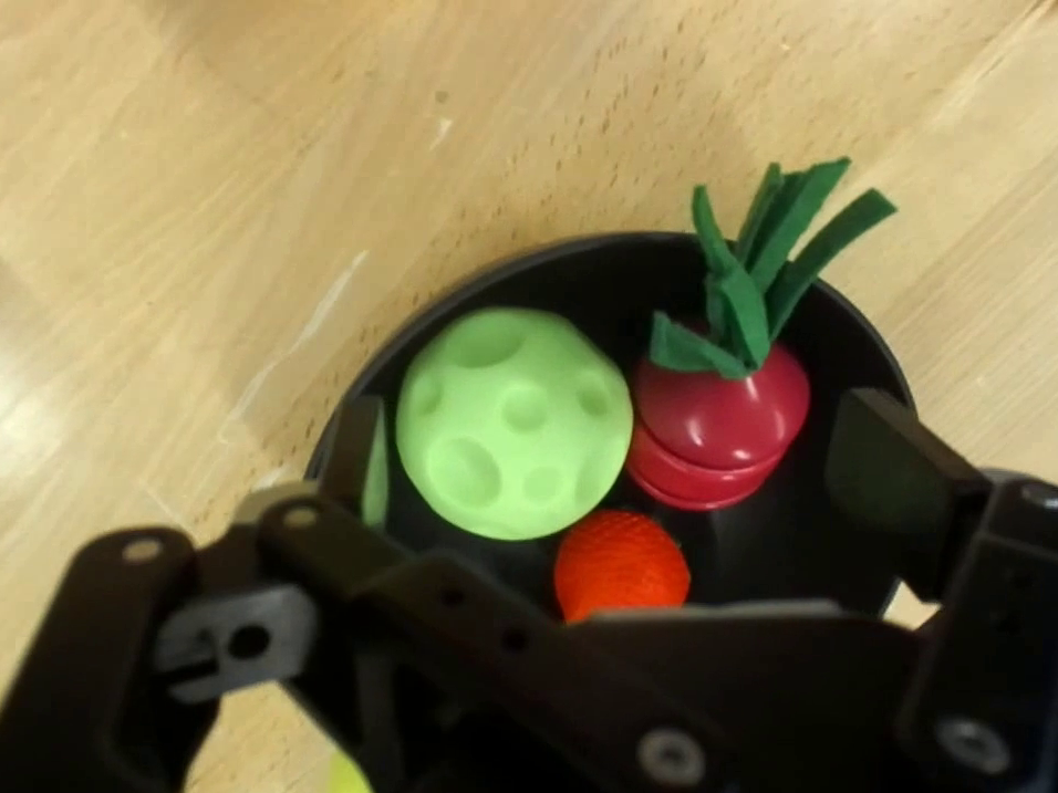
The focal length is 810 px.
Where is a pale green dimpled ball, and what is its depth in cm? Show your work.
Position in the image: (511, 425)
Opposite edges: (429, 507), (593, 344)
Apparent size = sqrt((593 - 429)^2 + (507 - 344)^2) = 231 px
Physical size: about 6.2 cm
Distance from the camera = focal length * physical size / apparent size = 810 * 6.2 / 231 = 21.7 cm
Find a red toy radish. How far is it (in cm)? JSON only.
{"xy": [726, 414], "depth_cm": 21.2}
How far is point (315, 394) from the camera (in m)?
0.255
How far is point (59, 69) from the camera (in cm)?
21.0
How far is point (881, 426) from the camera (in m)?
0.140
